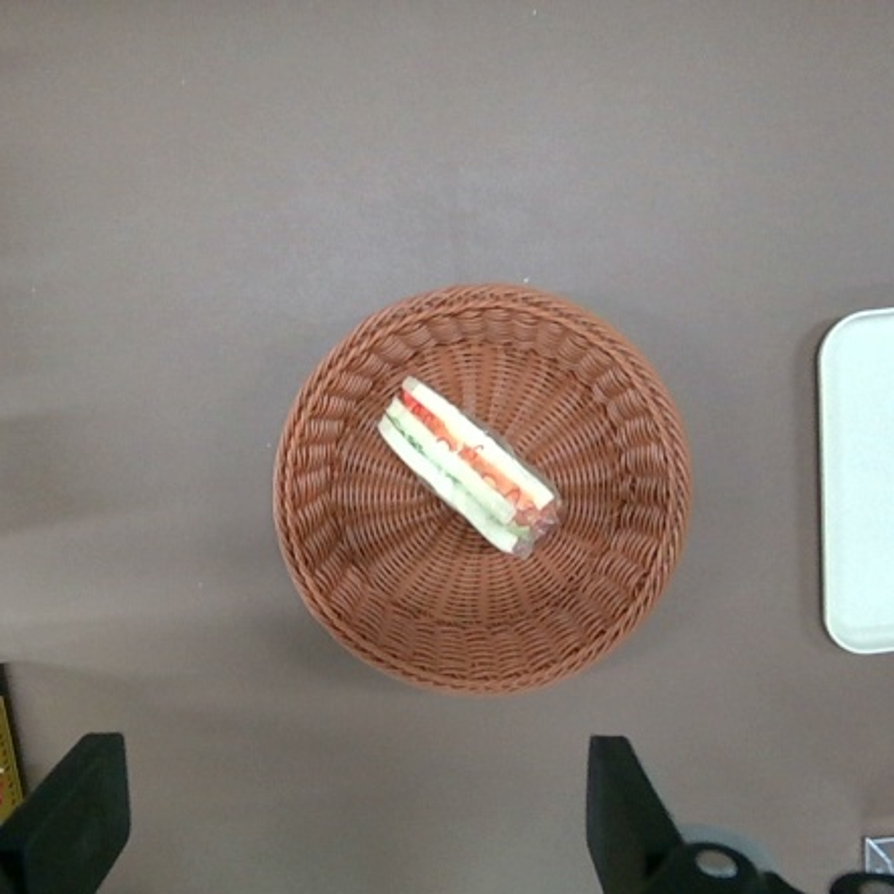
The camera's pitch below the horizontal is 84°.
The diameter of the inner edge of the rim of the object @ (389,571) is 27.4 cm.
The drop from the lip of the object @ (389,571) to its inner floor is 5.0 cm.
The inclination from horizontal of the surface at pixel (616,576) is 56°.
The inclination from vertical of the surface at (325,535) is 34°.
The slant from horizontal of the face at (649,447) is 60°.
